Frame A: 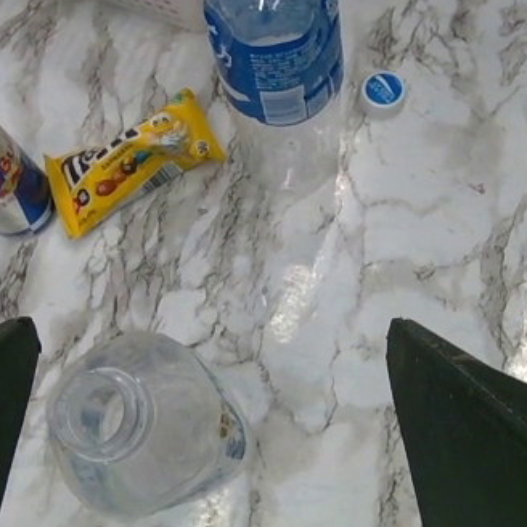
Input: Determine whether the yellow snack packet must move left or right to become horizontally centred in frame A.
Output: Right
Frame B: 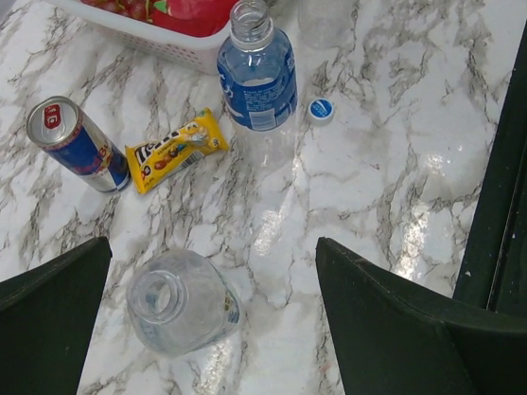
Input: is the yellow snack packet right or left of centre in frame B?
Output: Left
